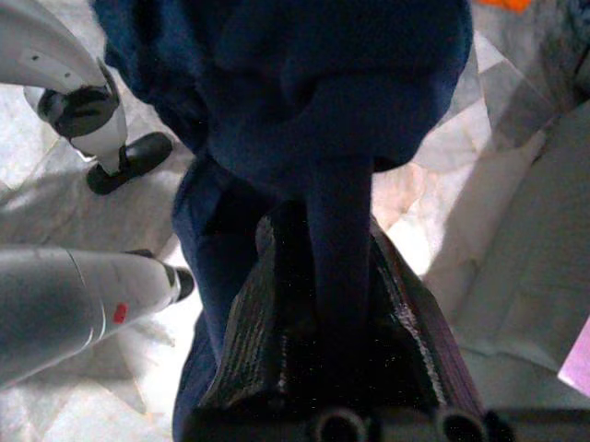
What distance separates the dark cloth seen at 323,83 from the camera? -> Looks like 6.1 centimeters.
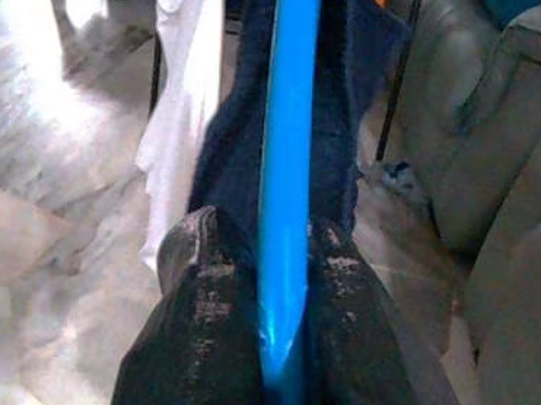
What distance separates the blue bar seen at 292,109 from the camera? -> Looks like 8.5 centimeters.
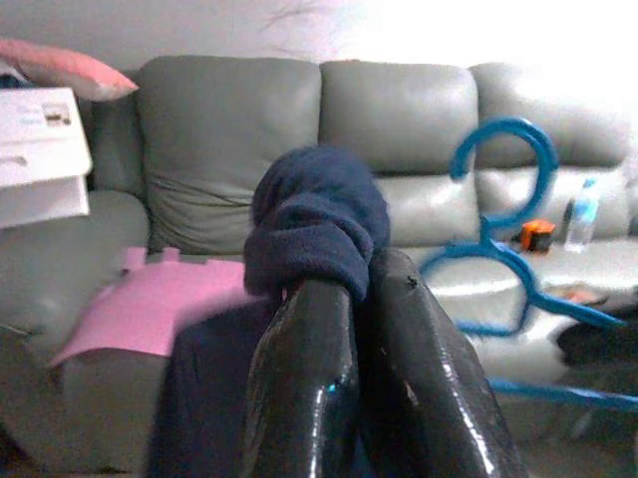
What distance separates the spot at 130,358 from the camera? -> Looks like 70.0 centimeters.
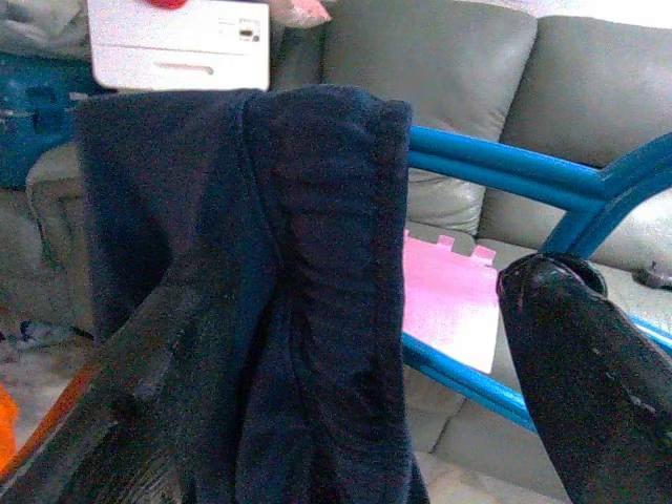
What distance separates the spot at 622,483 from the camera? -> Looks like 6.1 centimeters.
